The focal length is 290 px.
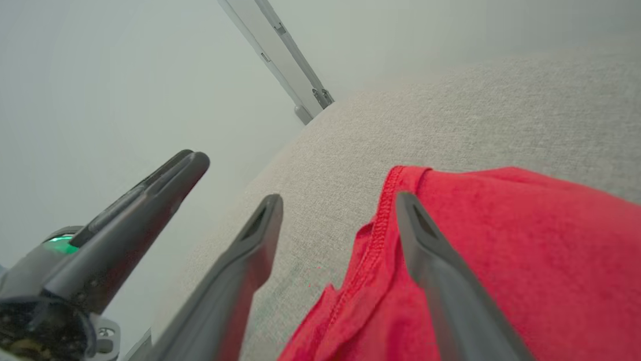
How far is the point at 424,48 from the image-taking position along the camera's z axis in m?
0.685

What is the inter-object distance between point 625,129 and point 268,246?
20.5 centimetres

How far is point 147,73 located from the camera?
75.8 cm

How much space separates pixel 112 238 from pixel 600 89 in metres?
0.296

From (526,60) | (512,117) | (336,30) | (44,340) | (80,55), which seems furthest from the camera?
(336,30)

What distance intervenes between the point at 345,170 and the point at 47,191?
2.432 feet

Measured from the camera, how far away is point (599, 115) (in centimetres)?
16.7

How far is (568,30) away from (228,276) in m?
0.660

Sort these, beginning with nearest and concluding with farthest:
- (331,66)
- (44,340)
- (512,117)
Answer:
1. (44,340)
2. (512,117)
3. (331,66)

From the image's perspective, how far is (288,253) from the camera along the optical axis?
0.861 feet

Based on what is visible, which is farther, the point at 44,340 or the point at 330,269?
the point at 330,269

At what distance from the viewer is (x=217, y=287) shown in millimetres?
72

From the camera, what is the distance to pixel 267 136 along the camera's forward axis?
40.55 inches

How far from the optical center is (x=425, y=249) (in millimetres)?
81

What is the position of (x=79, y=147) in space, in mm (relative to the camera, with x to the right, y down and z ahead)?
(-573, -78, 679)

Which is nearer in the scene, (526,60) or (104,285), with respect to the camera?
(104,285)

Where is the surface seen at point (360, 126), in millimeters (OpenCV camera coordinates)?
(51, -68, 359)

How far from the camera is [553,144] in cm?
17.2

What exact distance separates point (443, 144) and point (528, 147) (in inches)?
2.48

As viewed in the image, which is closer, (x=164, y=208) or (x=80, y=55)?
(x=164, y=208)

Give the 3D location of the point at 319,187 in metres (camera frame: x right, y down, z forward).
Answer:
(-0.001, 0.007, 0.310)

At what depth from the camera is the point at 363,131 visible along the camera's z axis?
0.344m
